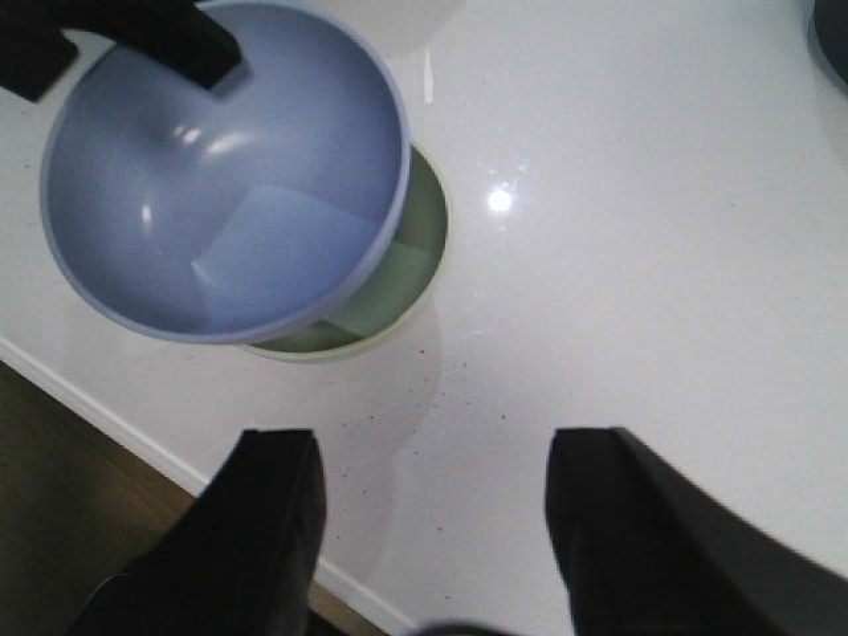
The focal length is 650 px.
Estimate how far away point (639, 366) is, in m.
0.337
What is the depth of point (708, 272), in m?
0.356
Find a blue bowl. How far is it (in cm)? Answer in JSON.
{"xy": [224, 171], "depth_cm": 29.4}
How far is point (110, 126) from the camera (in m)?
0.268
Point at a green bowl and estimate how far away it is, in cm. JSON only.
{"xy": [398, 285], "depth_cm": 32.8}
